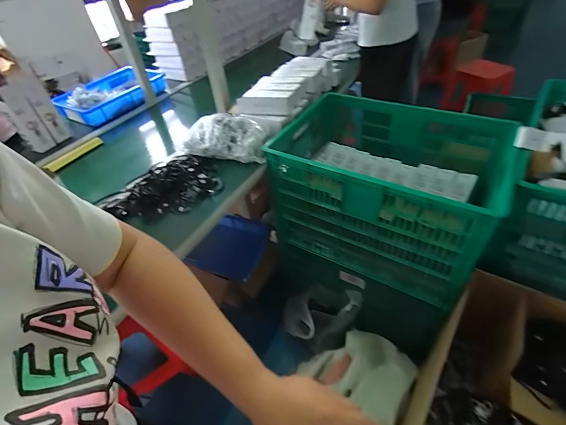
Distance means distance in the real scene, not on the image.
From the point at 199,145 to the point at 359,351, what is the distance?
854 mm

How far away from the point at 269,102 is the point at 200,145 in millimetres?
288

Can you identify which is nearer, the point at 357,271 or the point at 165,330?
the point at 165,330

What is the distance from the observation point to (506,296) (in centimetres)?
84.1

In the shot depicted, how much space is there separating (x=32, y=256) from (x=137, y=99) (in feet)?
4.600

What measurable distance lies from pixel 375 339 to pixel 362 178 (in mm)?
613

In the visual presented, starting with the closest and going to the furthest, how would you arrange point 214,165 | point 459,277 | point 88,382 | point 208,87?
point 88,382 → point 459,277 → point 214,165 → point 208,87

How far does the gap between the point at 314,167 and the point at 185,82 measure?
1.105 m

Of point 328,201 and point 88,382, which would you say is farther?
point 328,201

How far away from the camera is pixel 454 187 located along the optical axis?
110.0 cm

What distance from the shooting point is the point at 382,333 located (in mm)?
1137

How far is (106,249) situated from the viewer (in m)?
0.317

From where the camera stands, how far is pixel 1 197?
0.238m

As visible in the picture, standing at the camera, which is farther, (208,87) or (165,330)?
(208,87)

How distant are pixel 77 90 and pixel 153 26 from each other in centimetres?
47.0

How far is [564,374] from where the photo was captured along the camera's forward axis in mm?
756

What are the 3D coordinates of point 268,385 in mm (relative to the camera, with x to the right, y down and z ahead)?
(-15, 178, 321)

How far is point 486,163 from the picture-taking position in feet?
3.303

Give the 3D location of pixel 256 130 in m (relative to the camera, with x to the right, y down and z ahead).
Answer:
(-0.088, -0.272, 1.028)

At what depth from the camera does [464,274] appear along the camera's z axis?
833mm

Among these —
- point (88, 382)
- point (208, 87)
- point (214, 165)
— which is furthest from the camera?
point (208, 87)

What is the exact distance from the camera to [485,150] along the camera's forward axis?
3.279ft

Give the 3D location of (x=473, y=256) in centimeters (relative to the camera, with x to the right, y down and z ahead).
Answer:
(47.9, 11.0, 78.4)
